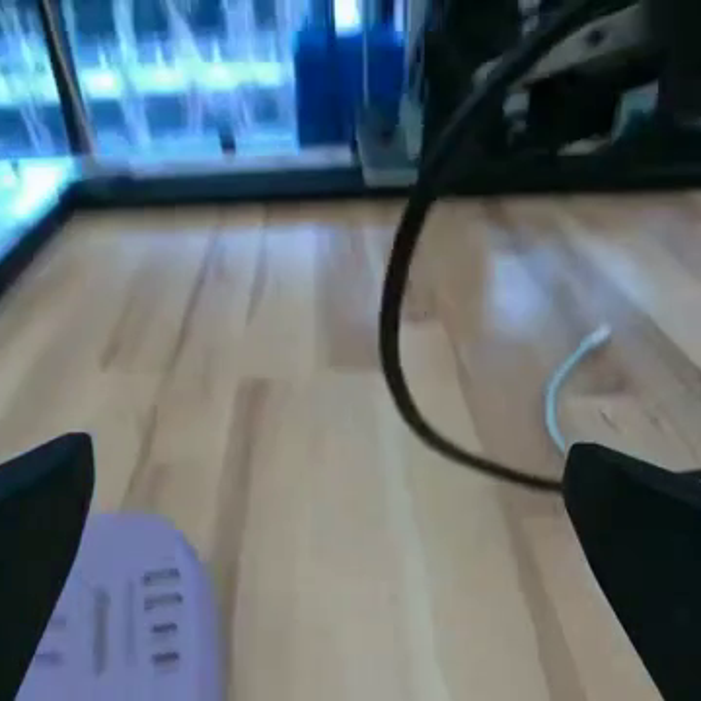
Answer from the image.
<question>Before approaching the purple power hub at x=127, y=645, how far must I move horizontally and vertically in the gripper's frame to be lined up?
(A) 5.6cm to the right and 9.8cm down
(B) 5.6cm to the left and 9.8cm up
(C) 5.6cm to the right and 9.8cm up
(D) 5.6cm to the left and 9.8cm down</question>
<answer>D</answer>
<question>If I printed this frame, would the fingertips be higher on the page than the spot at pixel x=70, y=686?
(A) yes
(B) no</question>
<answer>A</answer>
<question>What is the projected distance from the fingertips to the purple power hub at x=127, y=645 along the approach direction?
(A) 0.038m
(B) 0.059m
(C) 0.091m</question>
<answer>B</answer>
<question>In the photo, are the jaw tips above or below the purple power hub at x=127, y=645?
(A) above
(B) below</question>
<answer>A</answer>
